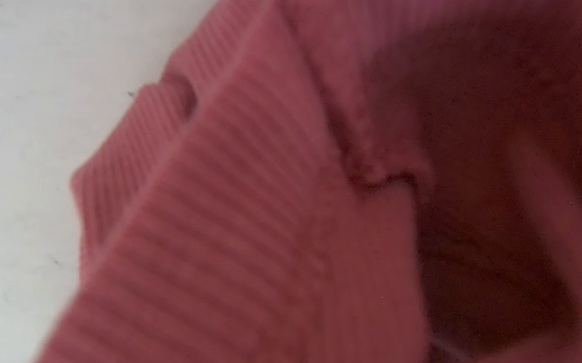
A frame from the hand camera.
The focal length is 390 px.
### The surface at [74, 229] is how far from the surface at [77, 33]?
4.9 cm.

### The surface at [65, 99] is how far from the surface at [18, 270]?
4.6 cm.

### The surface at [63, 129] is how far from the surface at [131, 51]?
2.7 cm.

### Give the depth of the surface at [65, 99] relative to the camera.
10.2 cm.

### Estimate how far from the lens the surface at [131, 51] is.
10.7 cm.

### How far back from the lens is the surface at [74, 229]?
10.1 cm.

